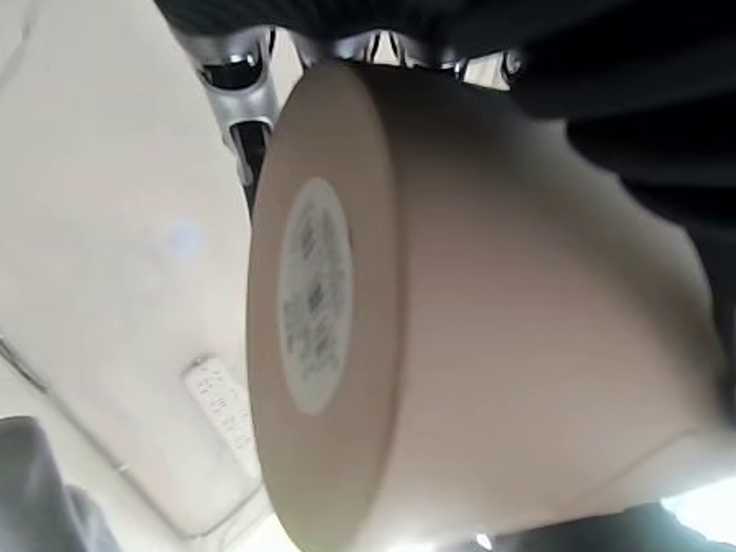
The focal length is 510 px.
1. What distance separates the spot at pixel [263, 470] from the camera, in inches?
Roughly 4.3 in from the viewpoint.
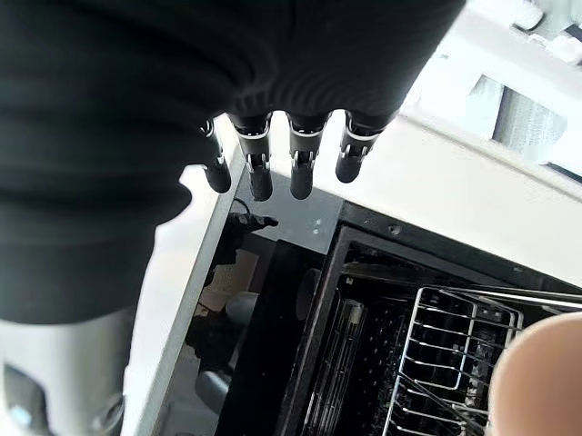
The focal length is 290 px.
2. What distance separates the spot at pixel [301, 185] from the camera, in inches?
Roughly 7.2 in from the viewpoint.
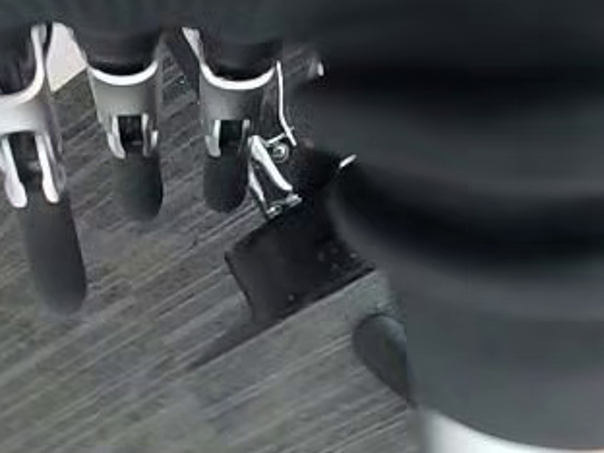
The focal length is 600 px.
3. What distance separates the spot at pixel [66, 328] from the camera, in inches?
Roughly 29.0 in from the viewpoint.
